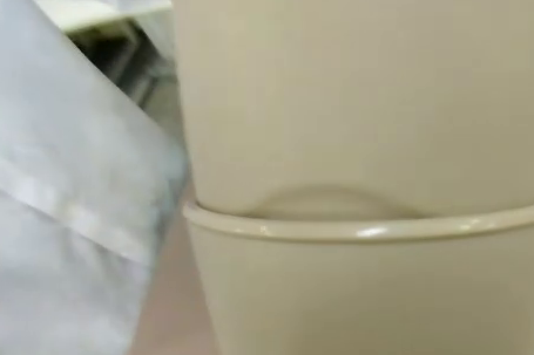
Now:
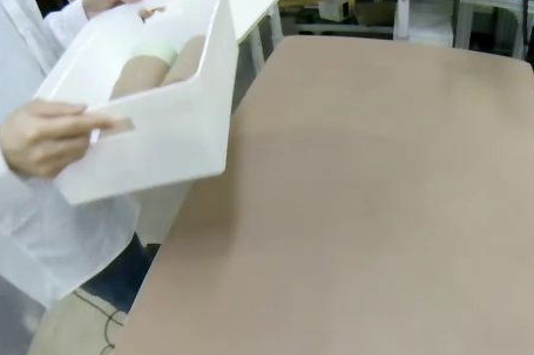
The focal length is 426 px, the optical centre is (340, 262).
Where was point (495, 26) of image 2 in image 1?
out of view
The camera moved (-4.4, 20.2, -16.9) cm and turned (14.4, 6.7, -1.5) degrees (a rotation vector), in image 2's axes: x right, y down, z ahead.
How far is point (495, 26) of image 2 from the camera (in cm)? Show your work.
Match in image 1: out of view, so can't triangulate
Depth ≈ 214.8 cm
